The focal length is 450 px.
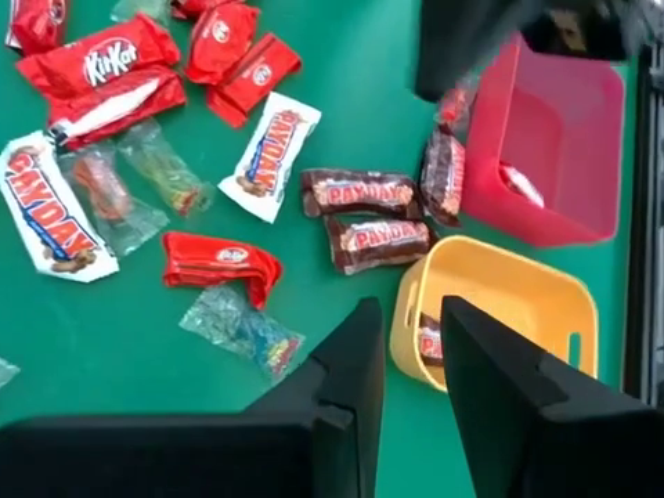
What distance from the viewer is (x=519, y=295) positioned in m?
0.373

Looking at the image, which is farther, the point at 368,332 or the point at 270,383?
the point at 270,383

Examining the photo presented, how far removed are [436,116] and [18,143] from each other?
31.6cm

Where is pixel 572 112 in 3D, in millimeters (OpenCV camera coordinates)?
(255, -145, 455)

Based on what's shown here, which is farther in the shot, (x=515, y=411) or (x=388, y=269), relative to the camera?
(x=388, y=269)

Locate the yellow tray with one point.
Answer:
[494,309]

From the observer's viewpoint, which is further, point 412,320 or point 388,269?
point 388,269

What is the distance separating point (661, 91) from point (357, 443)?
0.653 m

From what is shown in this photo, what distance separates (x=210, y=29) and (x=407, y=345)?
26.5 cm

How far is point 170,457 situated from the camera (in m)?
0.035

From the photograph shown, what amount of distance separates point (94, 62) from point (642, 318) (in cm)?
51.1

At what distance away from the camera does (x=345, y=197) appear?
33.5 cm

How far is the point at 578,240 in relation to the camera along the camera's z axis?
362 millimetres

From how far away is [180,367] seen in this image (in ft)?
0.950

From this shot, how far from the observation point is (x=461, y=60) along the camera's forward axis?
15.9cm

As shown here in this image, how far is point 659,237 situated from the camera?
1.484 feet

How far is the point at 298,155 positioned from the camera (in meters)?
0.354

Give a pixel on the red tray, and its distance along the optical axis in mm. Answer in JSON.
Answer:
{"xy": [547, 132], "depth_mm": 452}

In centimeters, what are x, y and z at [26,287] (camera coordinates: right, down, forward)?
(-17.8, 2.2, 27.5)
